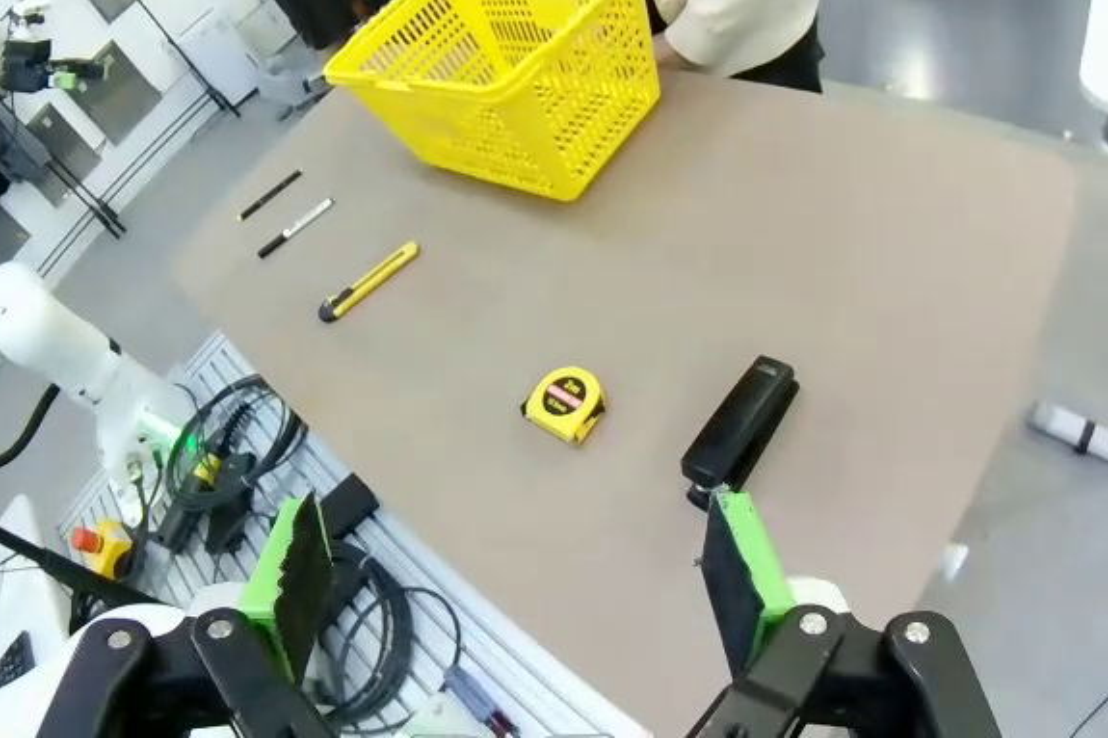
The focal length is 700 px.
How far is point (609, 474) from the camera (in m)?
0.534
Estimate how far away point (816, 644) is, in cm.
8.6
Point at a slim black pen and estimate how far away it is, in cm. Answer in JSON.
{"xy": [272, 193], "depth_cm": 109.6}
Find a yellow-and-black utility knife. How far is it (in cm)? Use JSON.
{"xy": [369, 284], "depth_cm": 81.3}
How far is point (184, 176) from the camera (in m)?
3.930
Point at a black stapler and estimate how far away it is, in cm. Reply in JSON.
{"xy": [740, 426], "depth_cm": 46.1}
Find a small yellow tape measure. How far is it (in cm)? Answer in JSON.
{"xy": [565, 403], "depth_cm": 56.6}
